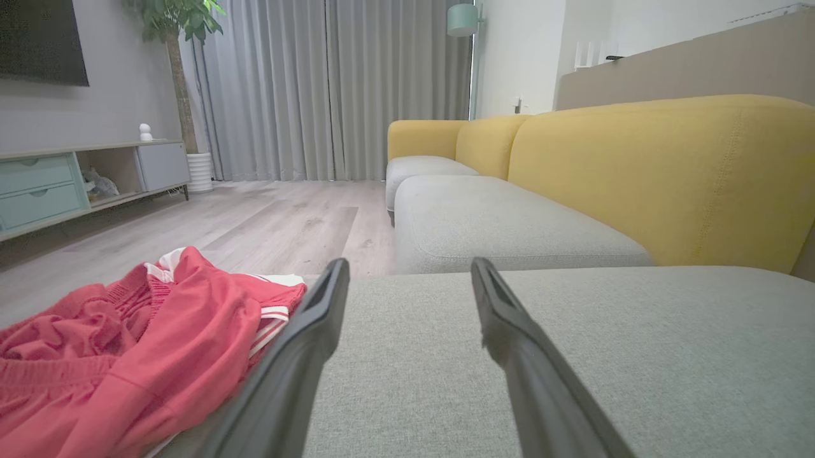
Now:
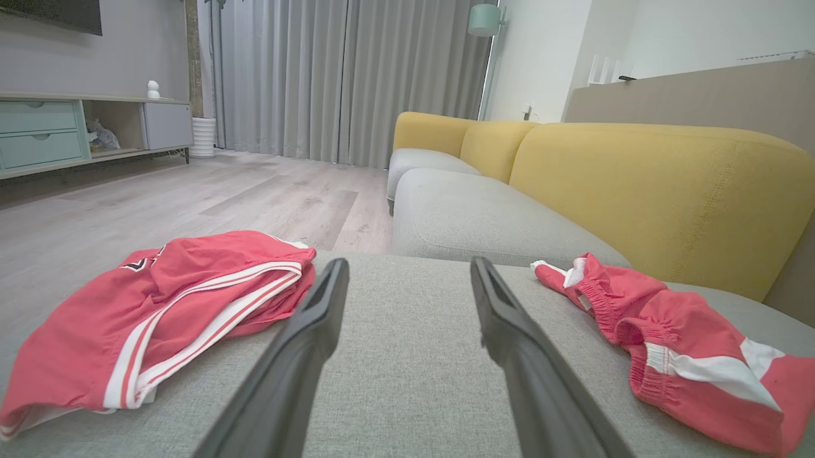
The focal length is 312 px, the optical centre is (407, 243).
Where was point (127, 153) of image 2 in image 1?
[126, 198]
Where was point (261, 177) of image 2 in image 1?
[260, 205]
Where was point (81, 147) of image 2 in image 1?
[79, 198]
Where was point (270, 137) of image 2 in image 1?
[266, 163]
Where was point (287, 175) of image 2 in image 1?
[286, 199]
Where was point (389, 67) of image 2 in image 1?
[374, 79]
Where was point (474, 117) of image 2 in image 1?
[464, 117]
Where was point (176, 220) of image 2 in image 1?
hidden
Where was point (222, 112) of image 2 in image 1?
[216, 145]
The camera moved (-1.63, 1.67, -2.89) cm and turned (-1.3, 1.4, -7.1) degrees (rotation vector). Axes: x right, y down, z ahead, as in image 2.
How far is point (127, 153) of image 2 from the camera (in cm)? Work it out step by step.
In image 1: (126, 198)
Lens distortion: too large to triangulate
Estimated depth ≈ 190.3 cm
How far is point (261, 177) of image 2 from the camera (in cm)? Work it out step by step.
In image 1: (260, 205)
Lens distortion: small
Without the rotation = (260, 205) rotated by (1.3, -1.4, 7.1) degrees = (256, 179)
Shift in x = 256 − 261 = -5 px, too small to triangulate
Estimated depth ≈ 242.7 cm
